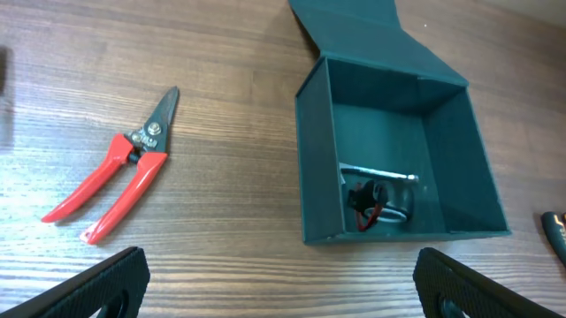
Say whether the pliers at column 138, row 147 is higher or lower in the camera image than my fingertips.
higher
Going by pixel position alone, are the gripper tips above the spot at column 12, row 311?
yes
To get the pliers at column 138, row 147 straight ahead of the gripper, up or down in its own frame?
down
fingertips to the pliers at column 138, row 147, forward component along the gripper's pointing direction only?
~17.8 cm
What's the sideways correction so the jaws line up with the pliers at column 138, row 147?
13.7 cm left
